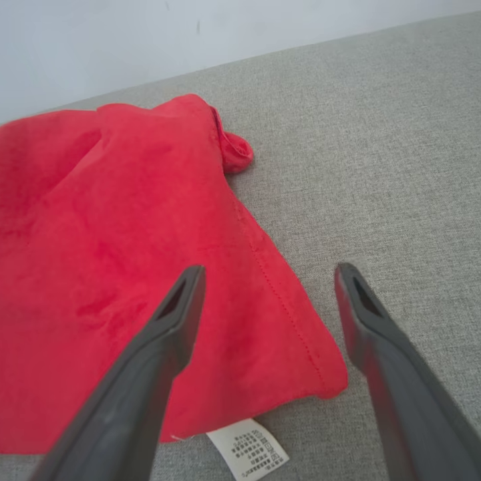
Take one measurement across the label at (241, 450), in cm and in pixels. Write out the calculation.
True span ≈ 2.2 cm
Edges: (225, 461), (270, 432)
Span in the image = √((270 - 225)² + (461 - 432)²) = 54 px
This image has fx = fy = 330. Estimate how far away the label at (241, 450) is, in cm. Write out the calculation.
Distance = focal length · true span / span in the image = 330 · 2.2 / 54 = 13.4 cm
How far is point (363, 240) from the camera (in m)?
0.180
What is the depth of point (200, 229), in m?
0.158
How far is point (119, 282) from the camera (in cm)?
17.9
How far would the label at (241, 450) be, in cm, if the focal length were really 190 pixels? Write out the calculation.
Distance = focal length · true span / span in the image = 190 · 2.2 / 54 = 7.7 cm
